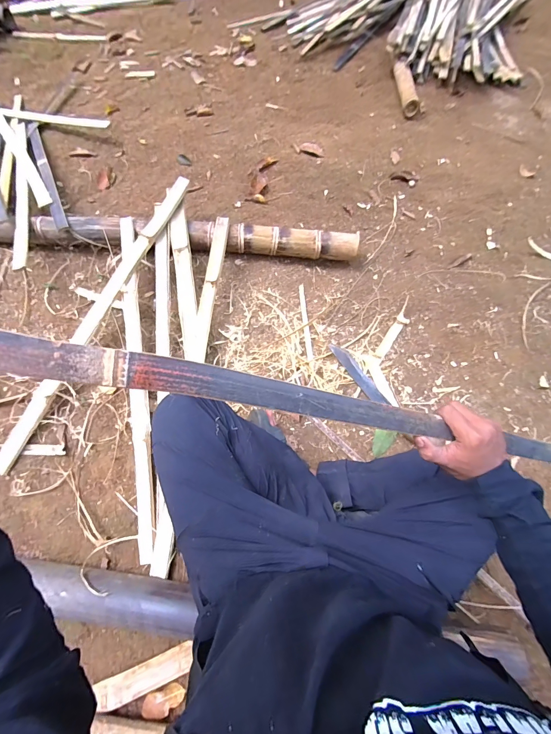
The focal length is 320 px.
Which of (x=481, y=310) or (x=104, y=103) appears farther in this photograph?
(x=104, y=103)

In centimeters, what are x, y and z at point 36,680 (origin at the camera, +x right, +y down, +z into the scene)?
(-18.3, 24.0, 24.7)

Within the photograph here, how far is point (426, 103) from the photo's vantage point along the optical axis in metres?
1.419

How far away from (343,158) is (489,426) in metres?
1.162

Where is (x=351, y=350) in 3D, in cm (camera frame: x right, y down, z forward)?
(21.3, -4.7, 89.9)

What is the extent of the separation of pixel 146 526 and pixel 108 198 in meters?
1.058

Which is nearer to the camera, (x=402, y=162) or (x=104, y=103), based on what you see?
(x=402, y=162)

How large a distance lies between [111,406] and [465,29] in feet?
7.323

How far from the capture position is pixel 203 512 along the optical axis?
1.687 ft

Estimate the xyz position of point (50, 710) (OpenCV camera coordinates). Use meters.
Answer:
(-0.156, 0.238, 0.223)

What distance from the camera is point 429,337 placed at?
90.7 centimetres

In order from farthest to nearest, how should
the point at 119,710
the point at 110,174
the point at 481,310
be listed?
the point at 110,174, the point at 481,310, the point at 119,710

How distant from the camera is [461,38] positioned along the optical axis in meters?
1.486

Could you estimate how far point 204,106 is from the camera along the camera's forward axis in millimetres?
1388

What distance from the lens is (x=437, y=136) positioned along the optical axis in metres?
1.281

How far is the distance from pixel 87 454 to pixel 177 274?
0.519 metres

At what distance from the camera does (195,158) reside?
1.215 metres

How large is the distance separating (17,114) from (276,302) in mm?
1430

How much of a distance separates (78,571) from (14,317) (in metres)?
0.739

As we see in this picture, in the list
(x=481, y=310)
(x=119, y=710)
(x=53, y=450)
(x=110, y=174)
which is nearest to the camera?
(x=119, y=710)

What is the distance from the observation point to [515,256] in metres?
1.029

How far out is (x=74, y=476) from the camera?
77.5 cm

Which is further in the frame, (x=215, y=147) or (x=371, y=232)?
(x=215, y=147)
